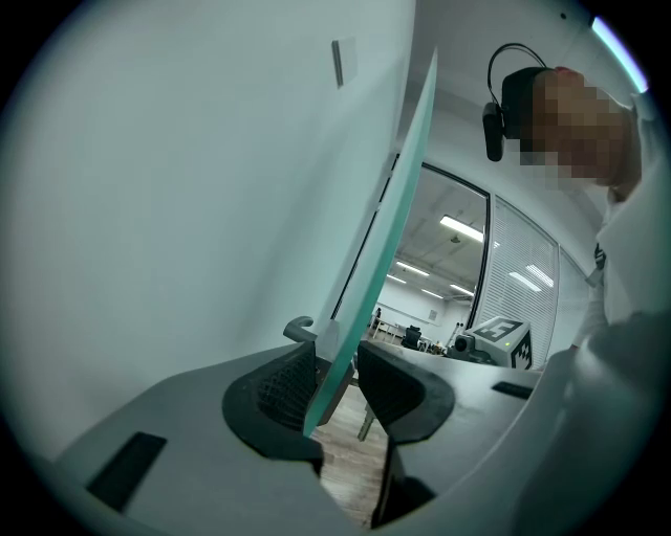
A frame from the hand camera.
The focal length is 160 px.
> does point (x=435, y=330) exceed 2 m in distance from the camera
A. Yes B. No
A
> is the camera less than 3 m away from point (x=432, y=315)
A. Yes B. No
B
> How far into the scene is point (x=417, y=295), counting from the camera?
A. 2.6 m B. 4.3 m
B
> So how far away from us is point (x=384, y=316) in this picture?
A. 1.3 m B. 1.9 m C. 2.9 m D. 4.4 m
D
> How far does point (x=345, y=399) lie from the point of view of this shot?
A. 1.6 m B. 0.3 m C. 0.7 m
A
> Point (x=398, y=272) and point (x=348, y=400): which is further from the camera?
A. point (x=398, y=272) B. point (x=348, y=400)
A
